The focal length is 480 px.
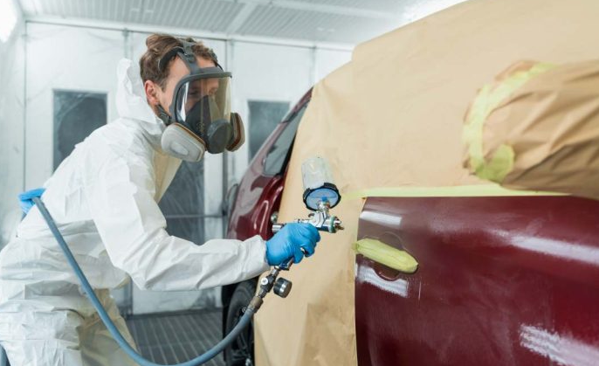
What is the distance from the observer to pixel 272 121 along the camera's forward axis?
5165mm

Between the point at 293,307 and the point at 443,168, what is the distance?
89 centimetres

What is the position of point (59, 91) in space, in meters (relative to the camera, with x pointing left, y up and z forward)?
(2.25, 0.86, 4.44)

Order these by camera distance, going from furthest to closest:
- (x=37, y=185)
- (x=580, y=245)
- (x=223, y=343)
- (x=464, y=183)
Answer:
(x=37, y=185) → (x=223, y=343) → (x=464, y=183) → (x=580, y=245)

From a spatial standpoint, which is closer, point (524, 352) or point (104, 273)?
point (524, 352)

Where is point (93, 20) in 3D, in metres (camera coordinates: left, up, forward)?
(1.97, 1.55, 4.52)

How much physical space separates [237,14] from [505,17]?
3.68 meters

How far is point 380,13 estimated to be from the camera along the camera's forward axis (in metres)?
4.48

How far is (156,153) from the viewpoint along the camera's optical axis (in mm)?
1922

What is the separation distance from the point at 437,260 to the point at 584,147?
56cm

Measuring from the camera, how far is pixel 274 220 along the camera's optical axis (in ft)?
7.51

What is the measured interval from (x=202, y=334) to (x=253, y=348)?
1.94m

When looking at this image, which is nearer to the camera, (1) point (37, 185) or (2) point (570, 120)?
(2) point (570, 120)

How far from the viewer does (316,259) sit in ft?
5.44

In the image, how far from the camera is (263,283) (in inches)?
56.4

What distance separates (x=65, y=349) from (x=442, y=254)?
1.33 m

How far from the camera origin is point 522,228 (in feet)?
2.94

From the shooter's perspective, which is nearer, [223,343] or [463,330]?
[463,330]

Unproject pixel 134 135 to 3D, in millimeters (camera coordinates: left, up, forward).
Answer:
(580, 165, 1661)

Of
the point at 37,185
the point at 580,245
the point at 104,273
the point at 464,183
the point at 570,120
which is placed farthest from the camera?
the point at 37,185

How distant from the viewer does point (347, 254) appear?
148cm

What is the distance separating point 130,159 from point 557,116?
129 centimetres

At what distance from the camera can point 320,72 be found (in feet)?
17.5
